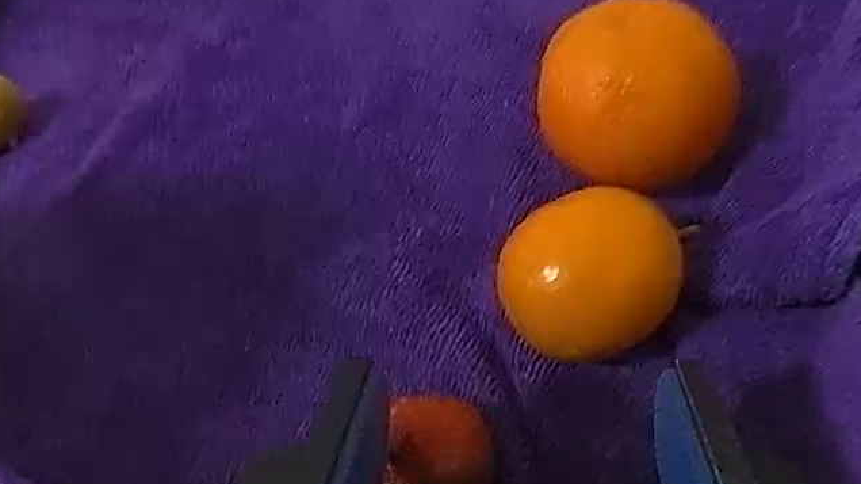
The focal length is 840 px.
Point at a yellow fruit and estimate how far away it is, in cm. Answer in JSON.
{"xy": [590, 271], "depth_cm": 13.9}
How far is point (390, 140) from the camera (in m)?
0.203
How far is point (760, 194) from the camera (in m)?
0.157
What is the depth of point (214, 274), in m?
0.184
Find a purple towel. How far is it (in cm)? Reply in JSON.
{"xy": [283, 155], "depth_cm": 20.6}
